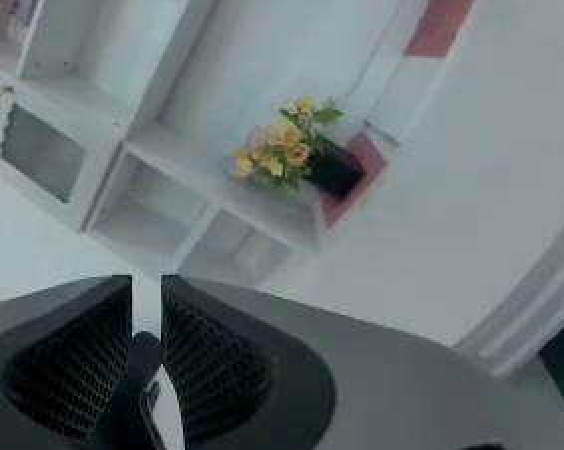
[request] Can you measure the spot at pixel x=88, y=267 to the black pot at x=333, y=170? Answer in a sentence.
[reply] It's about 101.1 centimeters.
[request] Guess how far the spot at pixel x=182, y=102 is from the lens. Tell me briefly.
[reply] Estimated at 76.6 centimeters.
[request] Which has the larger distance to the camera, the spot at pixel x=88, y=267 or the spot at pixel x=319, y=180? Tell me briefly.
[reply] The spot at pixel x=88, y=267, I'd say.
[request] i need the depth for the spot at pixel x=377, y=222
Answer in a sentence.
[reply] The spot at pixel x=377, y=222 sits about 61.3 centimeters away.
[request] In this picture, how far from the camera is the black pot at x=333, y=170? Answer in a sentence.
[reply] It's about 70.8 centimeters away.
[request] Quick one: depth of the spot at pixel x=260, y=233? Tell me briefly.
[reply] About 100.5 centimeters.
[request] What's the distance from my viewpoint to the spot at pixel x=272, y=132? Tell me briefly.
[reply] Estimated at 58.7 centimeters.
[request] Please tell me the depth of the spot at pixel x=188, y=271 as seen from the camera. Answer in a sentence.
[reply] The depth is 84.1 centimeters.
